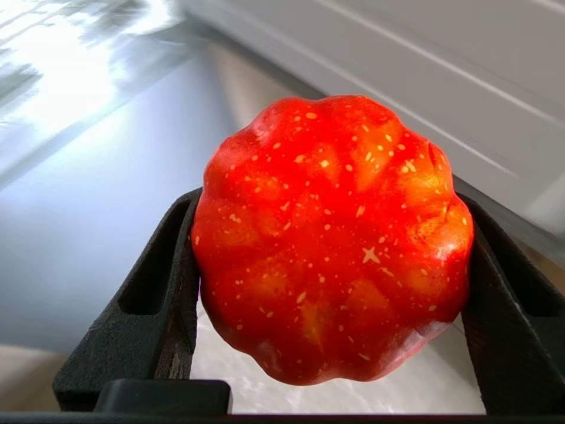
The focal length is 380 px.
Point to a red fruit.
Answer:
(331,241)

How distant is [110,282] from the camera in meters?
0.839

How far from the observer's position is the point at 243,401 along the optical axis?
0.984 meters

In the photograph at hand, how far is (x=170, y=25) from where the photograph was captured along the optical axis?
561 mm

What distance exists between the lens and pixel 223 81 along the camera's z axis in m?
0.698

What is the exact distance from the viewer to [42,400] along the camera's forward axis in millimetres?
1073

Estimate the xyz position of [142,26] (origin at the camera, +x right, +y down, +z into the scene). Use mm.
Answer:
(-195, -257, 531)

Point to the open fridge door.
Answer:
[446,65]

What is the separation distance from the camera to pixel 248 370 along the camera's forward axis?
3.316 feet

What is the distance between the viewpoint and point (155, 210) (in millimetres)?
791

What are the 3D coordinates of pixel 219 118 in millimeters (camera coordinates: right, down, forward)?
(-126, -185, 756)

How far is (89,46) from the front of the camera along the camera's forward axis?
49.8 cm
